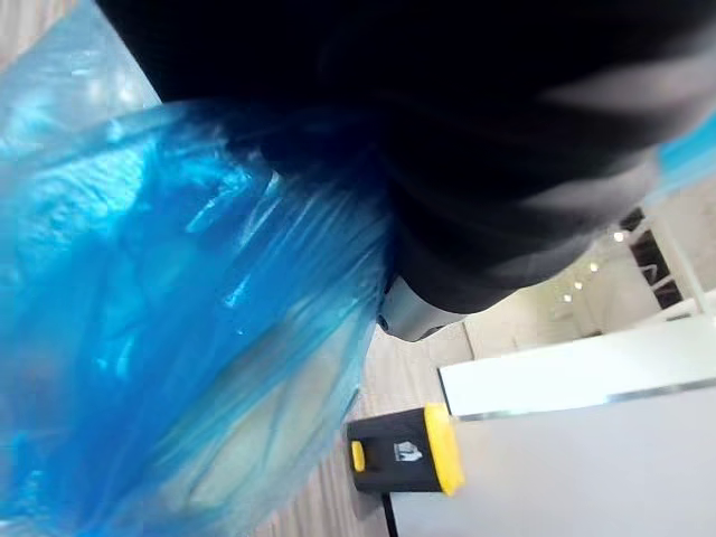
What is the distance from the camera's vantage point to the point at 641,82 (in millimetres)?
102
